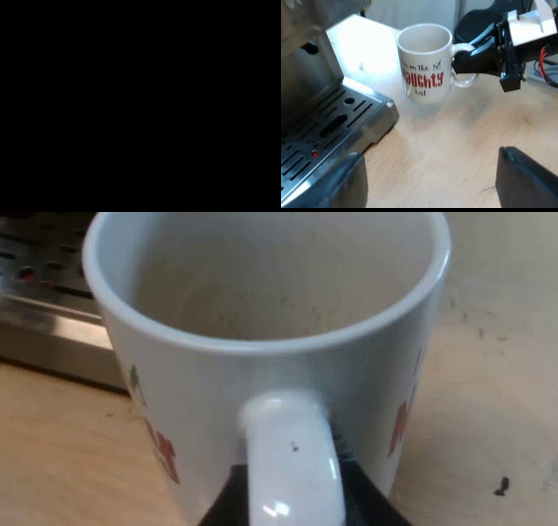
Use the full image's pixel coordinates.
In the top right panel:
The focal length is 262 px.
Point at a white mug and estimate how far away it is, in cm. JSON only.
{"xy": [424, 62], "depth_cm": 35.6}
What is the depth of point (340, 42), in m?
0.70
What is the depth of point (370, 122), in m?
0.43
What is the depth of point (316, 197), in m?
0.08
